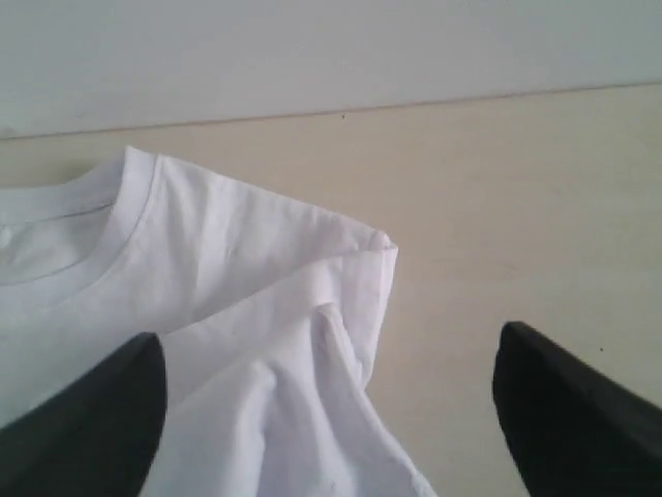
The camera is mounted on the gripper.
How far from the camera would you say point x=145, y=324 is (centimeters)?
27.1 cm, roughly.
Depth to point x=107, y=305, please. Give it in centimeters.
It's 27.6 cm away.
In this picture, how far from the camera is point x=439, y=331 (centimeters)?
It's 26.0 cm away.
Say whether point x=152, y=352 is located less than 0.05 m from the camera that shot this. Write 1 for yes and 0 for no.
0
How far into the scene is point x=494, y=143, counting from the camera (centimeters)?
The camera is 30.3 cm from point x=494, y=143.
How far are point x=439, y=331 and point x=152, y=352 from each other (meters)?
approx 0.179 m
